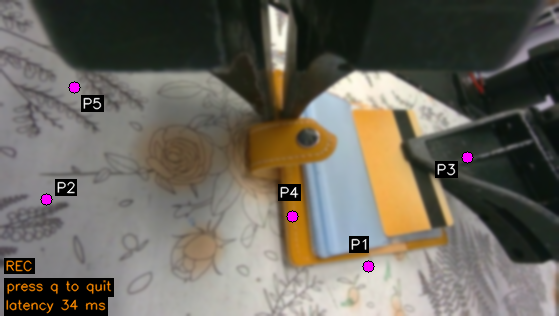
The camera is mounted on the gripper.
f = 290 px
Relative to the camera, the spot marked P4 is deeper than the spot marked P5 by 3.4 cm.
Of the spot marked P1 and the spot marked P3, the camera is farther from the spot marked P3.
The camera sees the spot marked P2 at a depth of 8.6 cm.
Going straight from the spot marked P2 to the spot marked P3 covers 22.5 cm.
